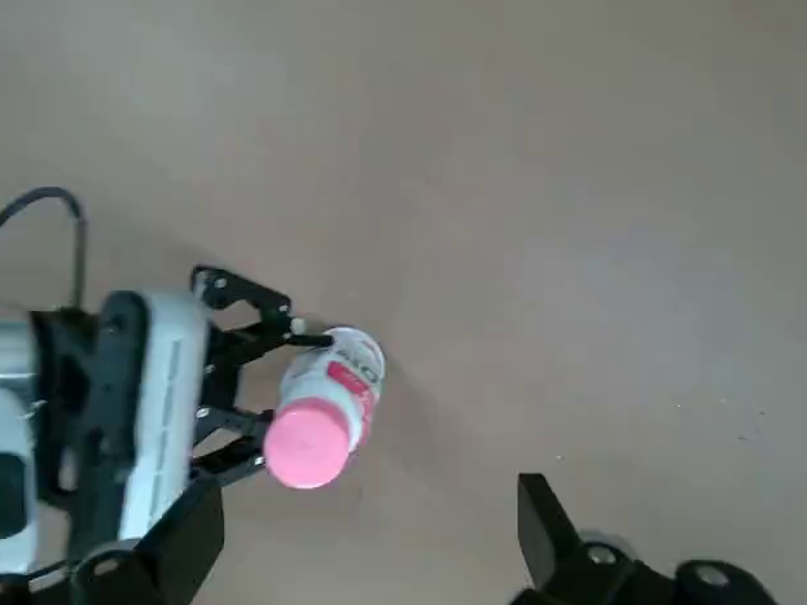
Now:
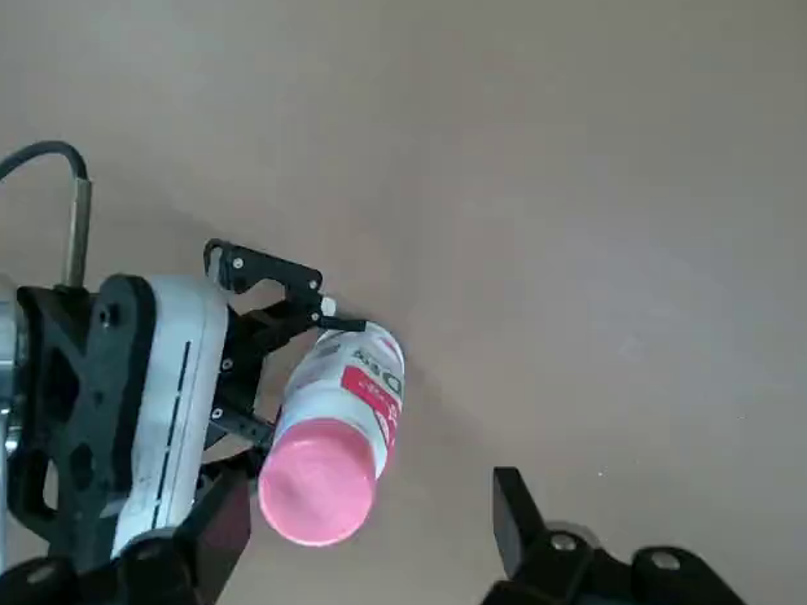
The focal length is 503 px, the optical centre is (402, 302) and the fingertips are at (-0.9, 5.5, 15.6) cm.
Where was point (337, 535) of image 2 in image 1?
[323, 478]
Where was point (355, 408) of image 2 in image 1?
[337, 391]
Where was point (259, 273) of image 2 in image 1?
[237, 294]
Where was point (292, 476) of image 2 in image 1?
[289, 435]
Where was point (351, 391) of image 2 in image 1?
[335, 379]
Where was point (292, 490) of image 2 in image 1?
[289, 446]
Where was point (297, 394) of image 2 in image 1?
[292, 381]
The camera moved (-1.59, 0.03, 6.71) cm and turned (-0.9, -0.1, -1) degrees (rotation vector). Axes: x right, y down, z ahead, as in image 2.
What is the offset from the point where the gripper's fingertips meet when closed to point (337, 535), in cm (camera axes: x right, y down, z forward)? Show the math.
In image 1: (323, 478)
Lens distortion: small
With the camera's turn undone = (323, 478) rotated by (0.9, 0.1, 1) degrees = (321, 468)
Shift in y = 468 − 535 = -67 px
Pixels from centre = 468 − 302 = 166 px
Depth = (focal length × move down − pixels from centre × move ahead) ÷ shift = (503 × 0.03 − 166 × 6.71) ÷ (-67) = (15.09 − 1113.86) ÷ (-67) = -1098.77 ÷ (-67) = 16.4 cm
Right of the camera = (x − centre x) × depth ÷ focal length = (337 − 402) × 16.4 ÷ 503 = -2.1 cm
Down from the camera = (y − centre y) × depth ÷ focal length = (535 − 302) × 16.4 ÷ 503 = 7.6 cm
From the fingertips = (right, down, depth) − fingertips = (-2.1, 7.6, 16.4) − (-0.9, 5.5, 15.6) = (-1.2, 2.1, 0.8) cm
If I closed now, would that point be between the fingertips? no
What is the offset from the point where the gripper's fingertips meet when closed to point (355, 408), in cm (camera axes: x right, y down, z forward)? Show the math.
In image 1: (337, 391)
Lens distortion: small
With the camera's turn undone = (337, 391) rotated by (0.9, 0.1, 1) degrees = (337, 382)
Shift in y = 382 − 408 = -26 px
Pixels from centre = 382 − 302 = 80 px
Depth = (focal length × move down − pixels from centre × move ahead) ÷ shift = (503 × 0.03 − 80 × 6.71) ÷ (-26) = (15.09 − 536.8) ÷ (-26) = -521.71 ÷ (-26) = 20.1 cm
Right of the camera = (x − centre x) × depth ÷ focal length = (355 − 402) × 20.1 ÷ 503 = -1.9 cm
Down from the camera = (y − centre y) × depth ÷ focal length = (408 − 302) × 20.1 ÷ 503 = 4.2 cm
From the fingertips = (right, down, depth) − fingertips = (-1.9, 4.2, 20.1) − (-0.9, 5.5, 15.6) = (-1.0, -1.3, 4.5) cm
If I closed now, would that point be between the fingertips? no
